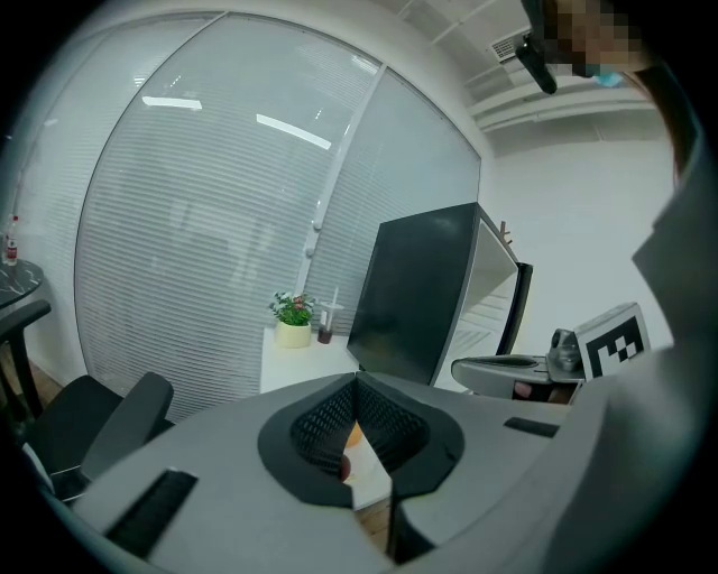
**What's the depth of point (425, 302) in this frame, in centimeters?**
33.8

**Compared with point (333, 353), is point (367, 181) closer to the camera? (Y/N)**
N.

**If I'm looking through this camera, how far away is point (215, 197), in centimeters?**
44.4

**Let me know the depth of point (226, 297). (in centimeters)**
52.3

**Is point (220, 234) less than 32 cm from the camera? (Y/N)**
N.

